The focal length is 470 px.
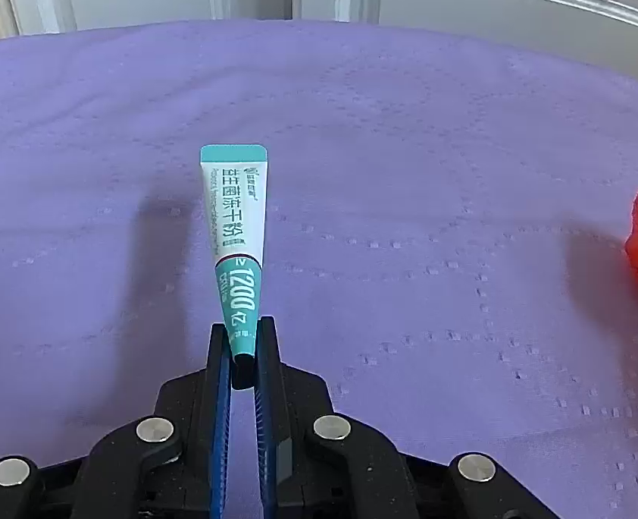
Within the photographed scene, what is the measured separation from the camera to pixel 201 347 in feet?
0.479

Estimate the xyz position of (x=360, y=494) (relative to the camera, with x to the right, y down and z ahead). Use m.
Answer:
(0.008, 0.037, 0.066)

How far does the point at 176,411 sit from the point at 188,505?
0.99 inches

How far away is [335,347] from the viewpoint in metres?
0.151

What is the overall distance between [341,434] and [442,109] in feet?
0.710

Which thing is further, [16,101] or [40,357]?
[16,101]

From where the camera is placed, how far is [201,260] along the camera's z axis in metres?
0.169

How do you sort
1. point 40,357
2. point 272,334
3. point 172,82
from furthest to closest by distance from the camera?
1. point 172,82
2. point 40,357
3. point 272,334

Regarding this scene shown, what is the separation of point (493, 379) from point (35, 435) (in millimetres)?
149

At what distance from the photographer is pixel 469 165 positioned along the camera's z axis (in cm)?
21.9

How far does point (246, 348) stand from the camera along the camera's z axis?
0.107 metres

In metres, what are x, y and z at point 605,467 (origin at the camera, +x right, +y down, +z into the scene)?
(0.100, 0.071, 0.125)

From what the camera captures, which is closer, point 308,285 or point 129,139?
point 308,285

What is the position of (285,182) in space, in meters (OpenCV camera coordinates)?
(-0.014, -0.033, 0.201)

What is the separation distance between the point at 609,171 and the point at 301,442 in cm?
24.1

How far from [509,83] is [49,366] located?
1.006 feet

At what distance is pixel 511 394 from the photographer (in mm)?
143

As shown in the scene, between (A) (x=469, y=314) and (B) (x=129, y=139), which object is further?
(B) (x=129, y=139)

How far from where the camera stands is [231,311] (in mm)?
112

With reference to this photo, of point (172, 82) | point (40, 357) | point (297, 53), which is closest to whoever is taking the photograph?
point (40, 357)

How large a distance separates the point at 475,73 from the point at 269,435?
27.9cm

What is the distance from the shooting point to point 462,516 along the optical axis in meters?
0.064

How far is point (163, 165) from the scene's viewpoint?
0.202 meters
